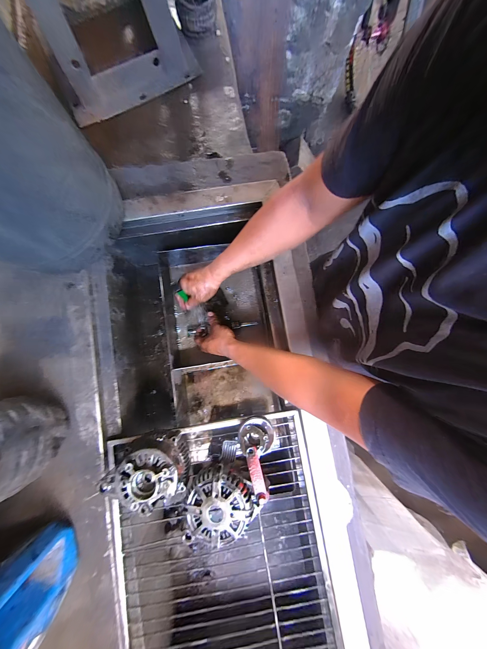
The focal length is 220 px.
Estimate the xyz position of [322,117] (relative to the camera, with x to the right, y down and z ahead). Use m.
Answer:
(0.467, -1.235, 1.298)

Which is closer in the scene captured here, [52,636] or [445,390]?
[445,390]

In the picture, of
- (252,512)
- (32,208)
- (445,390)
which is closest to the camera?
(445,390)

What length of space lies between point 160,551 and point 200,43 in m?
1.416

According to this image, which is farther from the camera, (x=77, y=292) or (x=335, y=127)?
(x=335, y=127)

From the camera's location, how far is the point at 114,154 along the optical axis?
0.648 meters

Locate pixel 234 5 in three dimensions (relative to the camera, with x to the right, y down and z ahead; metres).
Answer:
(-0.034, -1.205, 0.824)

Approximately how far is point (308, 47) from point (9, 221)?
4.668 ft

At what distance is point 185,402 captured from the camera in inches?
25.98

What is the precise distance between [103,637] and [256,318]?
739mm

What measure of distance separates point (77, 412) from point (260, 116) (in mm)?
1545

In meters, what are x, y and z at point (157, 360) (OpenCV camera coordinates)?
(-0.271, 0.114, 0.685)

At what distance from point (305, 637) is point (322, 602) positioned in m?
0.065

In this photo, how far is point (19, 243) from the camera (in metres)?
0.354

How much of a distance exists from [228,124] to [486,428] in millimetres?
907

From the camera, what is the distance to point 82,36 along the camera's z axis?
0.714 m

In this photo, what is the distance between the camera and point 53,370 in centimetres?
47.9

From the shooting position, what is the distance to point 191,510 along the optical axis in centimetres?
41.8

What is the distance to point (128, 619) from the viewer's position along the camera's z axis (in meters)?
0.440

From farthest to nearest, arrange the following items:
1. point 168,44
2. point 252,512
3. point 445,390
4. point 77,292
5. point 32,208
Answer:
point 168,44, point 77,292, point 252,512, point 32,208, point 445,390

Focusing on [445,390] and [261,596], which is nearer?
[445,390]

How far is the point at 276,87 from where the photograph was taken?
1081mm

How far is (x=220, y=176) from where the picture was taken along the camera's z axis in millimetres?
535
